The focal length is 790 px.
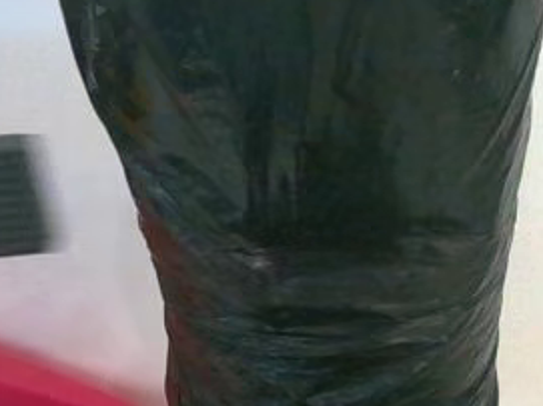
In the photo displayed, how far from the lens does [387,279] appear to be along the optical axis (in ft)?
0.282

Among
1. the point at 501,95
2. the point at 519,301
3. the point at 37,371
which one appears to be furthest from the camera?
the point at 37,371

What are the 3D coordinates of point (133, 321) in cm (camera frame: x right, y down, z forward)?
(-6.4, 5.5, 36.7)

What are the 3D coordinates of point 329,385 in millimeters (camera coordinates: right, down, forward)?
(7, 22, 93)

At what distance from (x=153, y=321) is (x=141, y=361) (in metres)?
0.030

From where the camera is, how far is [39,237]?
0.409ft

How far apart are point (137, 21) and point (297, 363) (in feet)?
0.139

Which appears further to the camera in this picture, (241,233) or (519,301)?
(519,301)

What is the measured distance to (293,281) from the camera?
0.085 metres

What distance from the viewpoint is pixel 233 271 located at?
8.6 centimetres

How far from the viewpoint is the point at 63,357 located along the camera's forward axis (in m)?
0.396

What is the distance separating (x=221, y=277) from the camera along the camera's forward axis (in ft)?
0.287

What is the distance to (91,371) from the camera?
0.394m

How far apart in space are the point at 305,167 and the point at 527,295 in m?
0.234

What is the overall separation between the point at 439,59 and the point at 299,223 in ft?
0.071

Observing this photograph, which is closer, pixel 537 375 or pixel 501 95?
pixel 501 95

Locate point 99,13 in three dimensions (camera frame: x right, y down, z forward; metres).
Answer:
(-0.016, -0.017, 0.075)

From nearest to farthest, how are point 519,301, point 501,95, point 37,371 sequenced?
point 501,95 → point 519,301 → point 37,371

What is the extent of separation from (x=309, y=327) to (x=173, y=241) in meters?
0.018

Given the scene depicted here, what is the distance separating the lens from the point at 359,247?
0.083 m

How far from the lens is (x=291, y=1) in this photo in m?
0.070

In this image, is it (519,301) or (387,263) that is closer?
(387,263)
